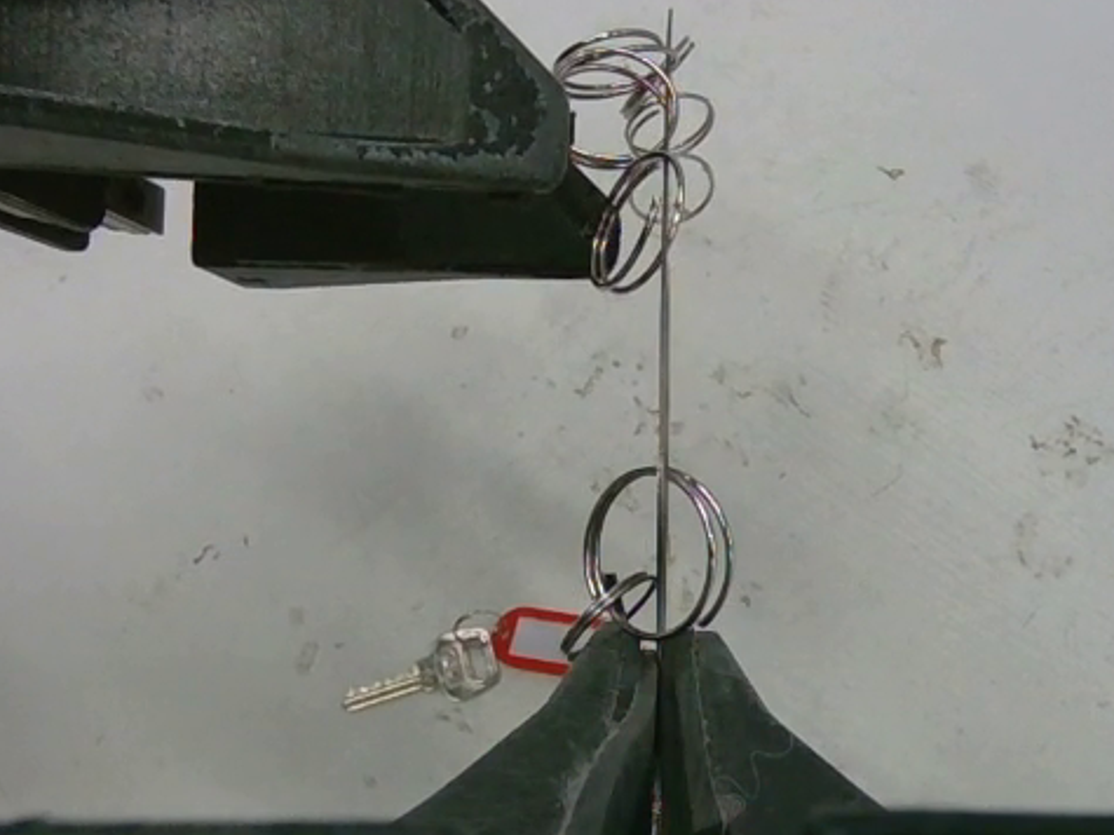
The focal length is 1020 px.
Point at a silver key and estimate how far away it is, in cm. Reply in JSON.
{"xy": [460, 664], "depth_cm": 34.6}
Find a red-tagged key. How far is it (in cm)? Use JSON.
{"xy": [528, 629], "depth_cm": 35.2}
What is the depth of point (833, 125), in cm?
45.9
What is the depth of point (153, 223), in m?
0.190
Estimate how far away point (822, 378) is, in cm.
39.4
